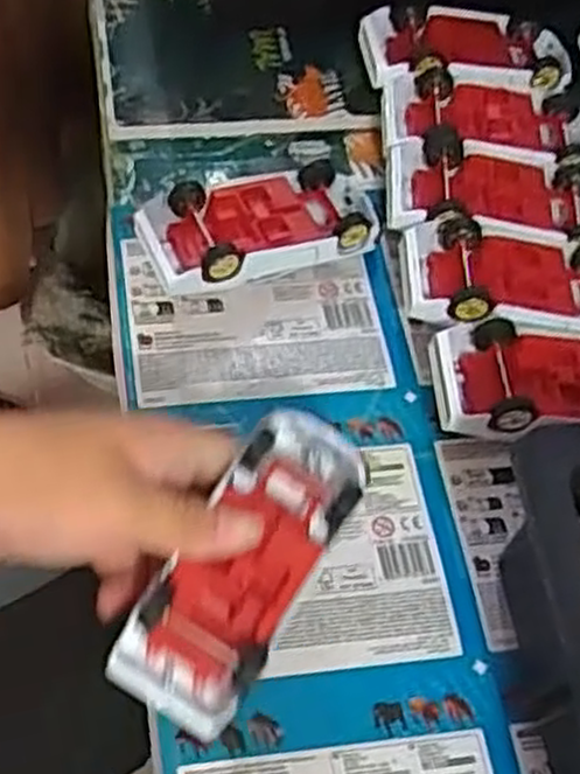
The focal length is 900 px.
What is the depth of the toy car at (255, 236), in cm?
48.6
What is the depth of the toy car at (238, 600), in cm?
36.9
